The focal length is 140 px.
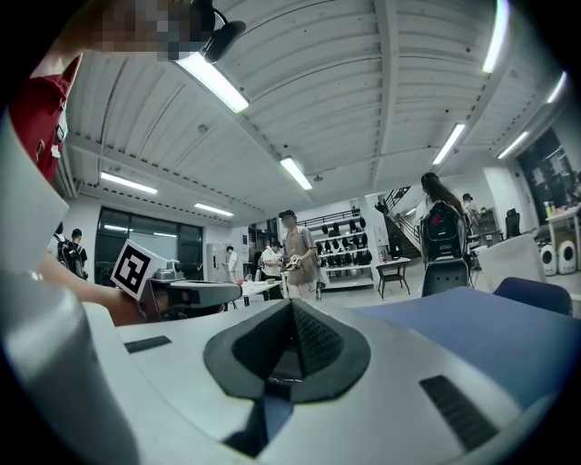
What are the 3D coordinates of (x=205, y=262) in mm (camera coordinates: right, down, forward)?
(-3251, 1214, 4565)

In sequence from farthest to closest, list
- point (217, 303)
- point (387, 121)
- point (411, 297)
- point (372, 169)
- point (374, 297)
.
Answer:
point (372, 169)
point (374, 297)
point (411, 297)
point (387, 121)
point (217, 303)

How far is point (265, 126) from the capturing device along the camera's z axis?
1767 mm

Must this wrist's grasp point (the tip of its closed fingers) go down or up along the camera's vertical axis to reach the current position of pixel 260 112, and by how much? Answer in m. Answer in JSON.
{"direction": "up", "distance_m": 1.675}

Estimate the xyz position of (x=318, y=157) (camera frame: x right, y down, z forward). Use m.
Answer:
(0.525, -1.499, 2.604)

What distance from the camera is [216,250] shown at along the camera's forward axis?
4569mm

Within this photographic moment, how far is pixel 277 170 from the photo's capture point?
9.398 feet

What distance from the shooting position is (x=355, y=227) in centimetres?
339.7

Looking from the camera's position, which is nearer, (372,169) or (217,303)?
(217,303)

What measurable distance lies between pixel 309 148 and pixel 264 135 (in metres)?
0.856

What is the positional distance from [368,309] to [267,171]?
9.848ft

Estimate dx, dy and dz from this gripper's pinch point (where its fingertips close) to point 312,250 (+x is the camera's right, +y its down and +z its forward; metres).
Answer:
(0.241, 0.177, 1.470)

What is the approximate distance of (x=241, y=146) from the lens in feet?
6.772

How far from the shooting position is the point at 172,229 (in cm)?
377.4

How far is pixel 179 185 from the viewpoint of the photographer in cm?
239.5

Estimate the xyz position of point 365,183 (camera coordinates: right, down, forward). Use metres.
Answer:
(2.219, -1.422, 3.789)

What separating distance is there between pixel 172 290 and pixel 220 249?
5235mm

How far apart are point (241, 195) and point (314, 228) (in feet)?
7.440

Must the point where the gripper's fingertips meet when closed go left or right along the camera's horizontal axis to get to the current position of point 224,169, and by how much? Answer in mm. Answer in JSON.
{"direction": "left", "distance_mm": 1399}

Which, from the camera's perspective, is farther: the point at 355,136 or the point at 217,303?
the point at 355,136

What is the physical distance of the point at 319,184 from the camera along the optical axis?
12.050 feet

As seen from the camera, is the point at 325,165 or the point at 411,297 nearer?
the point at 411,297

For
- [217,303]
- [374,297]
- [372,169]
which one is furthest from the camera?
[372,169]

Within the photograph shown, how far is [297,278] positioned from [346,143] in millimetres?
2486

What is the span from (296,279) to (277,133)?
2177mm

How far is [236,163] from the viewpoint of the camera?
8.060 feet

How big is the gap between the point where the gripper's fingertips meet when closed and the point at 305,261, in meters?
1.464
